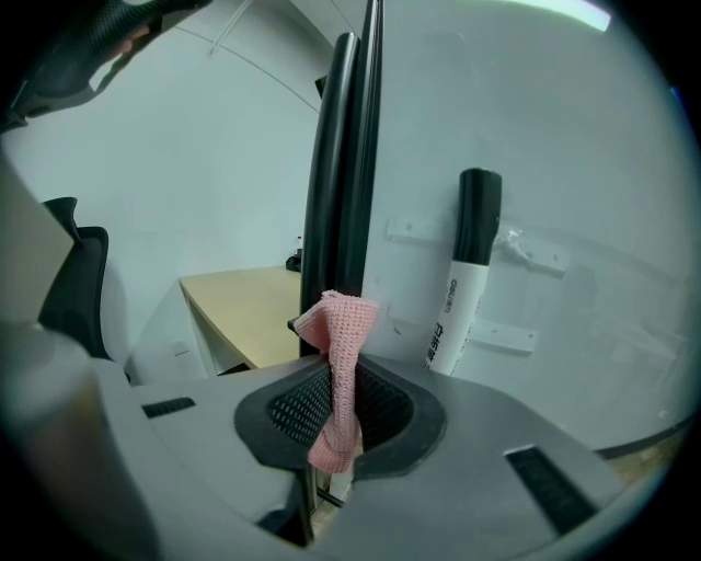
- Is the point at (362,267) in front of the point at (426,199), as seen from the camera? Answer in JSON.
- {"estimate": false}
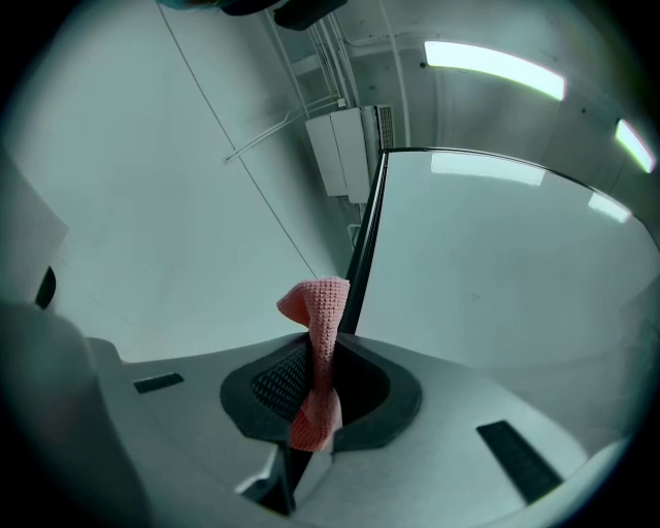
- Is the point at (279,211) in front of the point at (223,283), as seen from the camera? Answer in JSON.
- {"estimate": false}
